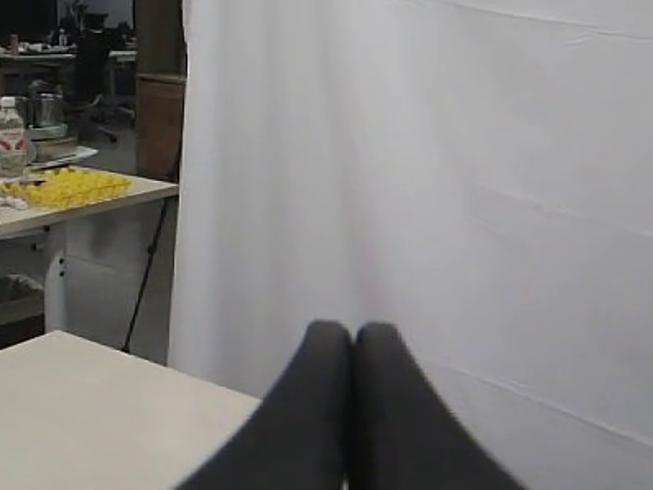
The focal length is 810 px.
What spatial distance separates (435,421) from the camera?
0.090 m

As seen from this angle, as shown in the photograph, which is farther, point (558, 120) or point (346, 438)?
point (558, 120)

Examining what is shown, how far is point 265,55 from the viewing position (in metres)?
1.198

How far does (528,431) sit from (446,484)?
1211 millimetres

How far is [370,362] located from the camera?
103 mm

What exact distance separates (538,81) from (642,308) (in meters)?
0.333

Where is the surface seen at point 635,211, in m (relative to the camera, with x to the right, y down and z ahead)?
(0.407, -0.045, 1.068)

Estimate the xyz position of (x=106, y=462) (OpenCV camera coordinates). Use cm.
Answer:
(-22.0, 21.6, 83.7)

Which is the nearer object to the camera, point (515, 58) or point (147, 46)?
point (515, 58)

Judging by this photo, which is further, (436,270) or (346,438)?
(436,270)

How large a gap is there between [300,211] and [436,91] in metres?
0.280

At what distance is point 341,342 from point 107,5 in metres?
4.671

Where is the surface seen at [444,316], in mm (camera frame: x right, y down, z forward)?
(176, 106, 1216)

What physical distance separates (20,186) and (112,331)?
3.834 ft

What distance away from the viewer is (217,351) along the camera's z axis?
1.359m

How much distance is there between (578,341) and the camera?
3.776 ft

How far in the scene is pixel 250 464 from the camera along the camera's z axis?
79 mm

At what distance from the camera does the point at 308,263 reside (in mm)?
1273

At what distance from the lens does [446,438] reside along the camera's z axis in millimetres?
87

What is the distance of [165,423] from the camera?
917 millimetres

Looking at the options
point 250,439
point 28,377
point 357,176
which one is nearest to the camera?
point 250,439

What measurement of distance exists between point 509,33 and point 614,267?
1.137 feet

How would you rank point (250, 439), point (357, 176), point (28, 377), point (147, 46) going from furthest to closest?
point (147, 46) > point (357, 176) > point (28, 377) > point (250, 439)
